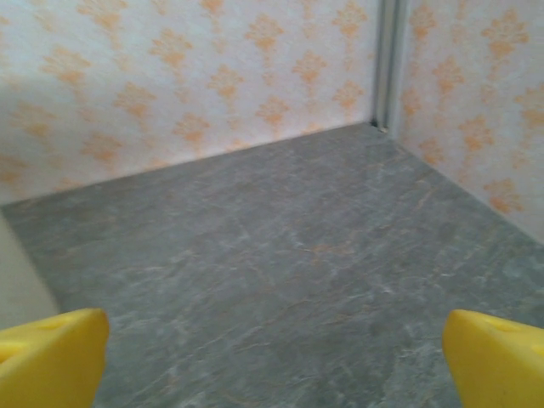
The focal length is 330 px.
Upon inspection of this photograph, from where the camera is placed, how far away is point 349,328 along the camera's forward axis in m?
0.273

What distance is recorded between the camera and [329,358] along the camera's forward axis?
0.832 ft

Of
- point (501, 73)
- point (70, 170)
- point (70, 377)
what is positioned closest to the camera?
point (70, 377)

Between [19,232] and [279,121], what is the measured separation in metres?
0.416

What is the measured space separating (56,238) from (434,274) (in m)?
0.430

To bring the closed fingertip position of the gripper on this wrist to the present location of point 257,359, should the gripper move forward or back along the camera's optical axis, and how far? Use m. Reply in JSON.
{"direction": "forward", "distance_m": 0.166}

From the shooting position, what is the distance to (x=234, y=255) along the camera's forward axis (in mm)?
354

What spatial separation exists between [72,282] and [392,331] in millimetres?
315

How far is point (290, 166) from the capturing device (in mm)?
494

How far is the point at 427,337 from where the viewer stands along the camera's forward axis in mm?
260

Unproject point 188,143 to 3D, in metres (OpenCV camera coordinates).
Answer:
(-0.147, -0.098, 0.561)

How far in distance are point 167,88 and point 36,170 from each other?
0.238m

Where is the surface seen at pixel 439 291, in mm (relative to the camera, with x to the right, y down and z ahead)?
(145, 80, 293)

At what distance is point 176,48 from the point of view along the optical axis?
0.482 meters

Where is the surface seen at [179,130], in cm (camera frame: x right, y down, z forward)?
(-15.8, -11.6, 54.6)

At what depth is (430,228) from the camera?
0.359 m

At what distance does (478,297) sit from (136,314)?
0.997ft

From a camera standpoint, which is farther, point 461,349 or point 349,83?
point 349,83

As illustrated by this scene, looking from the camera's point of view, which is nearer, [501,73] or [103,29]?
[501,73]

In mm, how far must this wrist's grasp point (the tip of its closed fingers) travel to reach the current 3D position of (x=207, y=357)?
200

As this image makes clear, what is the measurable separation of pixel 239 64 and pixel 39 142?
1.060ft

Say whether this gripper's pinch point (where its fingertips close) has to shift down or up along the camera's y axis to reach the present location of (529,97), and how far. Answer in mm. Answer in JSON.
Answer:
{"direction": "up", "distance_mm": 151}

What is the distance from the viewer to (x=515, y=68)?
1.225 ft

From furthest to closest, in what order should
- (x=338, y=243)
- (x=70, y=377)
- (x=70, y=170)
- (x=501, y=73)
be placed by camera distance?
(x=70, y=170)
(x=501, y=73)
(x=338, y=243)
(x=70, y=377)

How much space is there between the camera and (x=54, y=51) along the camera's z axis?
1.444 feet

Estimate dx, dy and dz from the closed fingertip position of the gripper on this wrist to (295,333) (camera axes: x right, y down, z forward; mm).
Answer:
(16, 74, 180)
